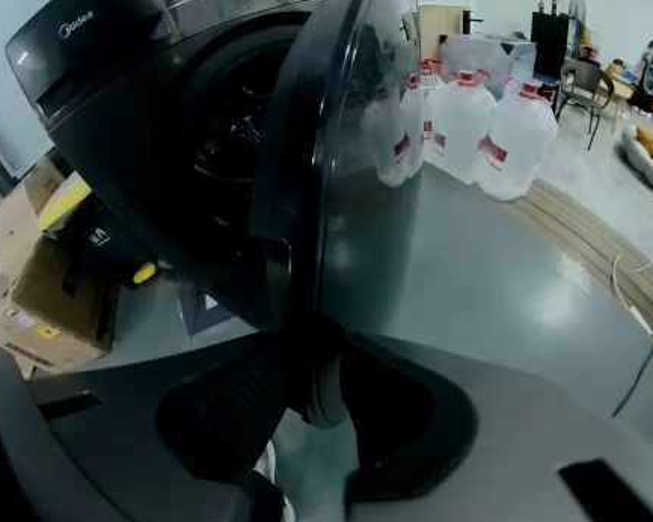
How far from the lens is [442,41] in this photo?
991 mm

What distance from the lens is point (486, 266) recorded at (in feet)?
2.30

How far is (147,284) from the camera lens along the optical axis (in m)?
0.93

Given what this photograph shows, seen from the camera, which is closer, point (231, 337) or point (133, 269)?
point (231, 337)

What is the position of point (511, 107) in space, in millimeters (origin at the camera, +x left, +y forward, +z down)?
(-731, 613, -555)

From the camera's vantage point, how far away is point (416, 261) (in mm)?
764

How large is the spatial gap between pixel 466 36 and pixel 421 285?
1505 mm

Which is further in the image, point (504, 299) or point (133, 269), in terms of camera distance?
point (133, 269)

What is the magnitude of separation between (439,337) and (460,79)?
967 mm

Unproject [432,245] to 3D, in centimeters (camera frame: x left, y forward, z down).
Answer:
(-38.0, 78.2, -4.9)

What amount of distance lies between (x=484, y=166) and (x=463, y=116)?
26.1cm

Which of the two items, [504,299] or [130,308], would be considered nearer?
[504,299]

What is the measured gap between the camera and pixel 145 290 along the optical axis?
0.91 meters

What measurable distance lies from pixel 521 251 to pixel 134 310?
160.2 centimetres

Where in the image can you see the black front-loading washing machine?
(186, 56)

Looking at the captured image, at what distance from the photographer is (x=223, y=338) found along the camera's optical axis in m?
0.73

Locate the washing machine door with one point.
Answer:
(350, 159)

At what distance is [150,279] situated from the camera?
935 millimetres

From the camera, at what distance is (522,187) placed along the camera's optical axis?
2.736ft
